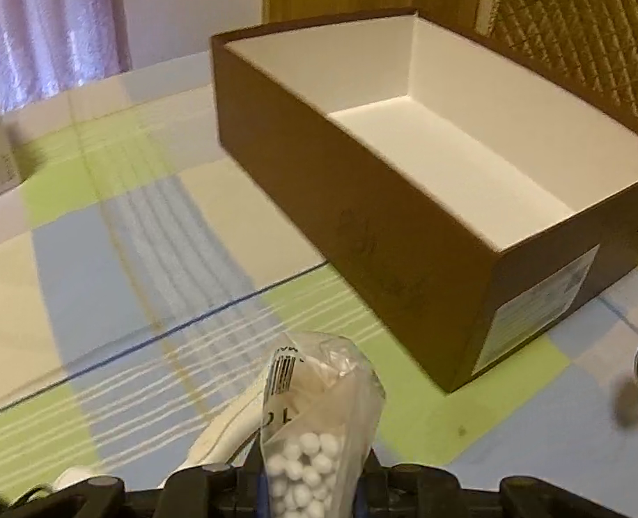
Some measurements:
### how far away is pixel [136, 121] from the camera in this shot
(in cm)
55.1 centimetres.

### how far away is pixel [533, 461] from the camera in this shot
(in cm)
27.2 centimetres.

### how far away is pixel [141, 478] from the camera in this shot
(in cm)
25.9 centimetres.

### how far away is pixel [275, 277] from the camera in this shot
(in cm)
37.8 centimetres.

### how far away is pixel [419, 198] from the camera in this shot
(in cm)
26.2 centimetres.

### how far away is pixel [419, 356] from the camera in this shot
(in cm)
31.8 centimetres.

